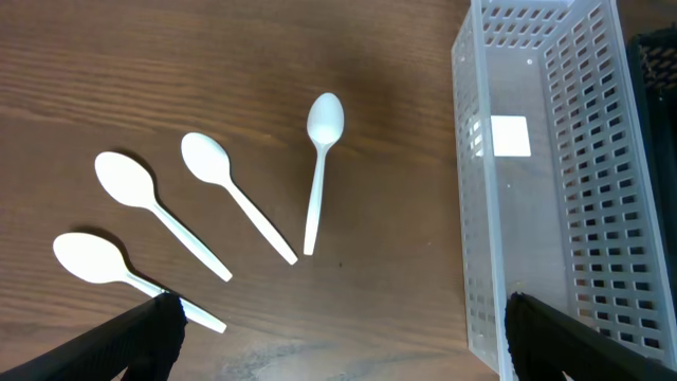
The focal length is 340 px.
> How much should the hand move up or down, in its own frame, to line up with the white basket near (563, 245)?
126 millimetres down.
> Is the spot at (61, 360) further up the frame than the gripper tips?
No.
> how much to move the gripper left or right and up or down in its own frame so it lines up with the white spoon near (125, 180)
205 millimetres left / 62 millimetres down.
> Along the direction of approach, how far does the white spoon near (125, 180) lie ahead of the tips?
Roughly 225 millimetres.
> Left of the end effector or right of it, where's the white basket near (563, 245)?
Right.
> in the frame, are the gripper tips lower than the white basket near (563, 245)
Yes.
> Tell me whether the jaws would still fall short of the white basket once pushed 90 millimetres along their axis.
Yes.
